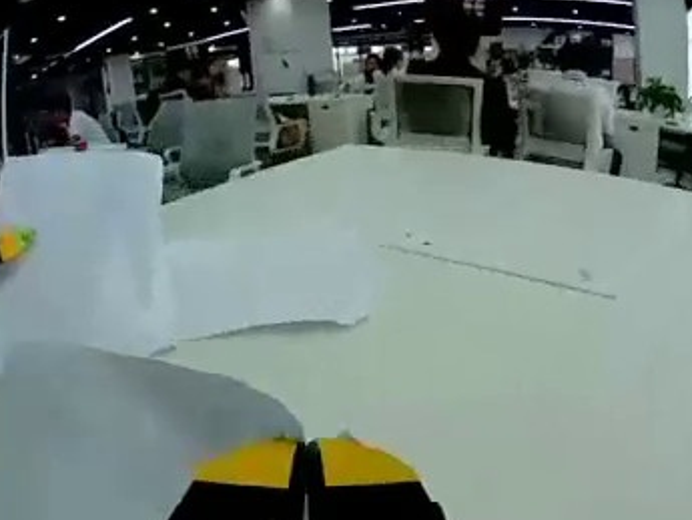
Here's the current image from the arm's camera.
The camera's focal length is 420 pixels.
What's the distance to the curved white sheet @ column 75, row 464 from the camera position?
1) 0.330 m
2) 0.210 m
2
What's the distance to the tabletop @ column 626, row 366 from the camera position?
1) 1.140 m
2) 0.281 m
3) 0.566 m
2
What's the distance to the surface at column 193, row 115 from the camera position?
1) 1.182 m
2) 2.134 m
2
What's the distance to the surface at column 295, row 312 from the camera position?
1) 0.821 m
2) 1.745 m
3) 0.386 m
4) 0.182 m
3
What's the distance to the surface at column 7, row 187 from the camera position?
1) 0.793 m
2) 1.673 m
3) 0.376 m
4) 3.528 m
3
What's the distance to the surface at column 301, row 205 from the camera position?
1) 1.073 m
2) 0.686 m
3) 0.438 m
2
